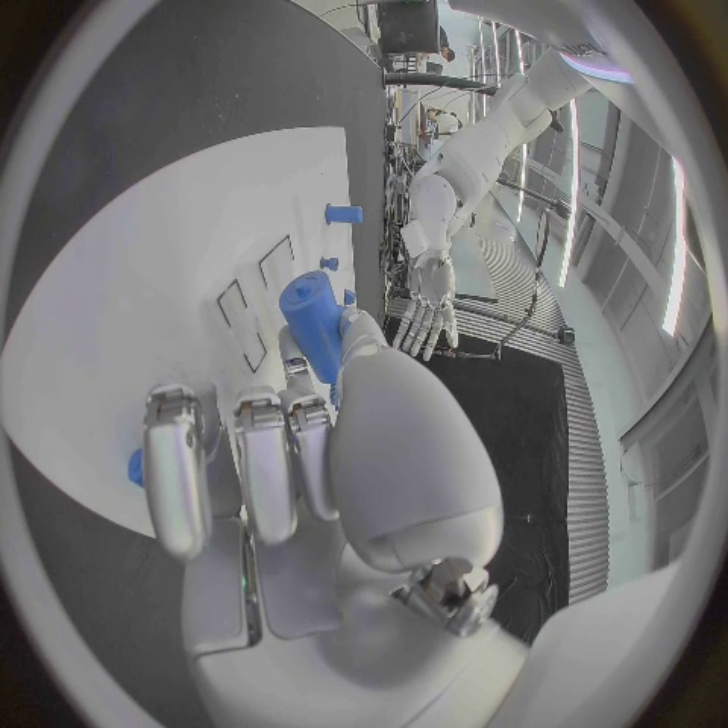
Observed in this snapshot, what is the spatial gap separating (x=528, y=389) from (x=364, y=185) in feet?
4.41

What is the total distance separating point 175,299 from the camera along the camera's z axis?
82mm

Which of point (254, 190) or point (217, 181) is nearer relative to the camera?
point (217, 181)

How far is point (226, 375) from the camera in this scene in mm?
128

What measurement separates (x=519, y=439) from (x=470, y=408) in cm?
34.9

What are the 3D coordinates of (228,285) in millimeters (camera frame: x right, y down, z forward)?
(-86, -41, 118)

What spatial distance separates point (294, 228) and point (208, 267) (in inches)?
3.90

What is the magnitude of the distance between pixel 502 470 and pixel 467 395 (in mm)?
408

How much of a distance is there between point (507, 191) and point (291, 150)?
4677mm

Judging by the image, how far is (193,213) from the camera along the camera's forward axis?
0.266 feet

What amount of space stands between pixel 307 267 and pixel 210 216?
12.2cm

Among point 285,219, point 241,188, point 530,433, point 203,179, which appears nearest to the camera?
point 203,179

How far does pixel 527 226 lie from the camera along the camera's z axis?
227.7 cm

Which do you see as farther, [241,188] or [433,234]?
[433,234]

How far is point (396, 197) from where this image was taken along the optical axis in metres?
0.63

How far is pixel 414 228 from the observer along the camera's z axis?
309 millimetres

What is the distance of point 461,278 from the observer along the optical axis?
74.8 cm

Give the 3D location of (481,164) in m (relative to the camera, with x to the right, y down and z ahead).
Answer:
(0.220, -0.282, 0.257)

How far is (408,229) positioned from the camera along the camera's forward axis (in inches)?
12.35

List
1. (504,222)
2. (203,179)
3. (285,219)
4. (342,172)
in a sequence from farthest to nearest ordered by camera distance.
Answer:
(504,222) → (342,172) → (285,219) → (203,179)

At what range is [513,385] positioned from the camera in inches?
41.90

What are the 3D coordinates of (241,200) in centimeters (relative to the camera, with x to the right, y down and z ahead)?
(-7.9, -9.0, 11.1)
